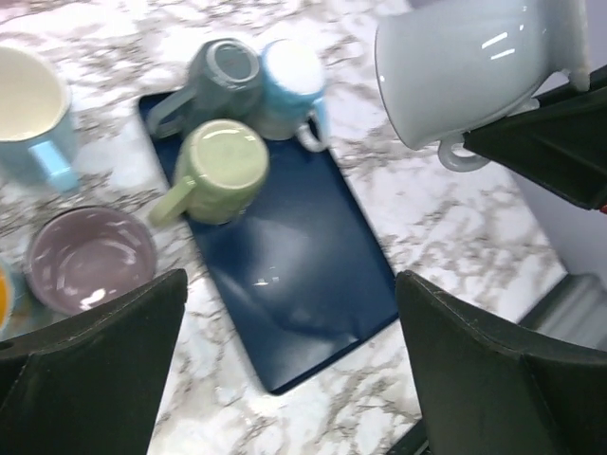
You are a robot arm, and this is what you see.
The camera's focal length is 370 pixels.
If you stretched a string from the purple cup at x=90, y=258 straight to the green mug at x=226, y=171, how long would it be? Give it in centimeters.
14.4

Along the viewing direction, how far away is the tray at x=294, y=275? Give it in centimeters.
43.7

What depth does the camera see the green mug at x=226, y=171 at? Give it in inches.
13.5

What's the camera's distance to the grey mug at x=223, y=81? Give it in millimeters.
344

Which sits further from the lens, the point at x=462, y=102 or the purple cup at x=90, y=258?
purple cup at x=90, y=258

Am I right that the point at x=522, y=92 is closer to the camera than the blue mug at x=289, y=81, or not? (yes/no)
Yes

